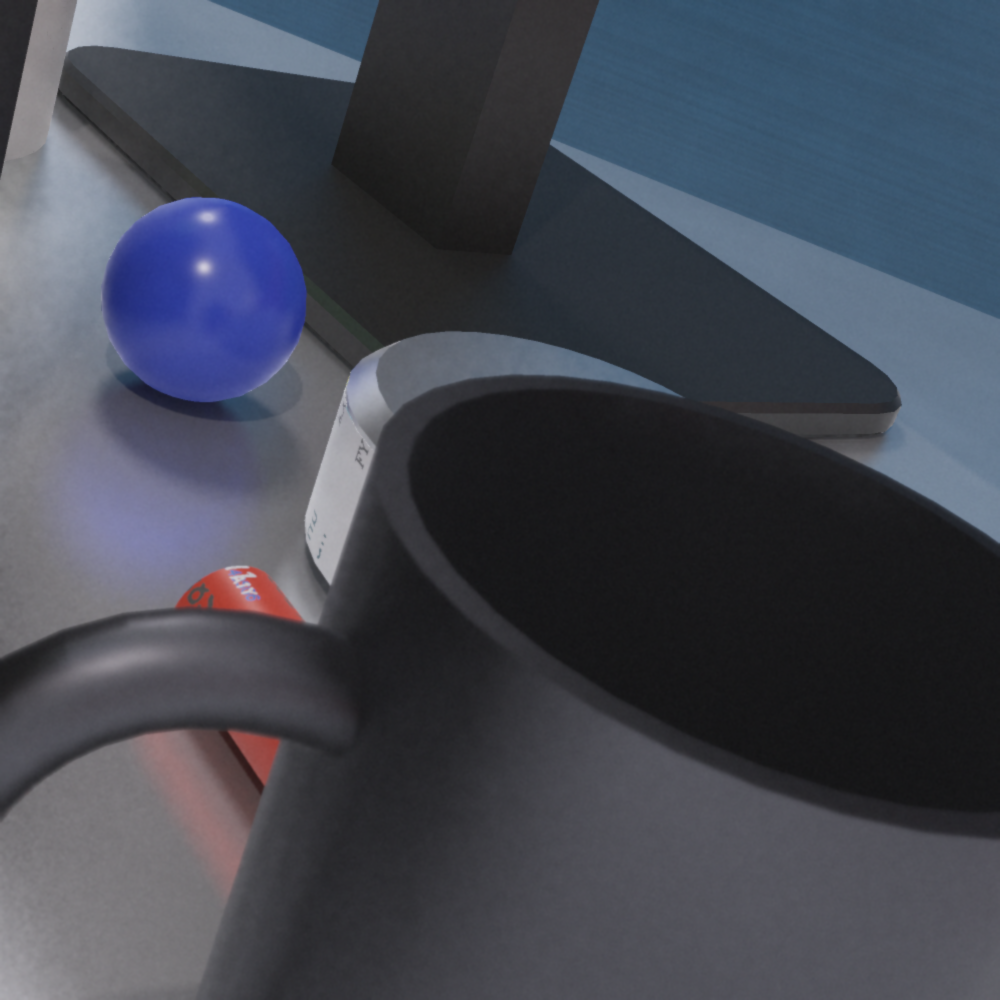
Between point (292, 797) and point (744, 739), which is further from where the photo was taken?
point (744, 739)

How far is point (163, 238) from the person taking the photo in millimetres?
333

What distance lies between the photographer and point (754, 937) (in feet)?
0.428

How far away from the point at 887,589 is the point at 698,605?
2.1 cm

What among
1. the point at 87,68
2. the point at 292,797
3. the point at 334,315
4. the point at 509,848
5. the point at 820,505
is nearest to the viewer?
the point at 509,848

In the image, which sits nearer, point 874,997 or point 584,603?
point 874,997

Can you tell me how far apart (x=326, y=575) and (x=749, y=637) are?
118mm

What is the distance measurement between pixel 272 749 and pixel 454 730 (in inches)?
4.35

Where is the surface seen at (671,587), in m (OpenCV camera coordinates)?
(0.019, 0.010, 0.197)

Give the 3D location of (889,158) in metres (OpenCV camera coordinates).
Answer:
(0.167, -0.146, 0.760)

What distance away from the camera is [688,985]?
0.133 meters

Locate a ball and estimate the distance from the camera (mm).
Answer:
(203, 299), 330 mm

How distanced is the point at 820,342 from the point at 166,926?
31.7 centimetres

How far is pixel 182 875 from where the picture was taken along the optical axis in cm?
23.0

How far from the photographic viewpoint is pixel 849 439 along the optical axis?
1.512 feet

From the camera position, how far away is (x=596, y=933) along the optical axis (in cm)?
13.3

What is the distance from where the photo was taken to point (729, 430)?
7.43 inches

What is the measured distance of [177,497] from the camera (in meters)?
0.318
